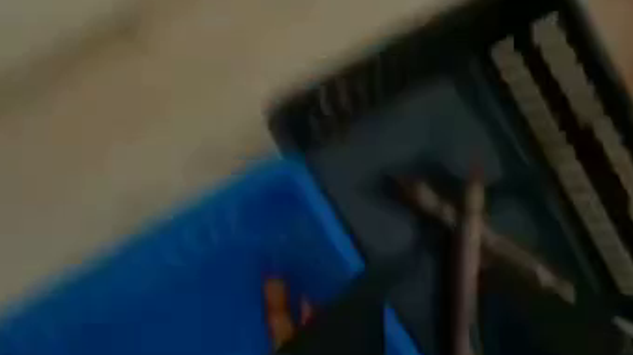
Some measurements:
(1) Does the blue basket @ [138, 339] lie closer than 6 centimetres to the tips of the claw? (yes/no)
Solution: No.
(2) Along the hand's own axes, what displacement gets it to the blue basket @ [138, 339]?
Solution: Left 9.4 centimetres, then down 6.3 centimetres, then forward 7.7 centimetres.
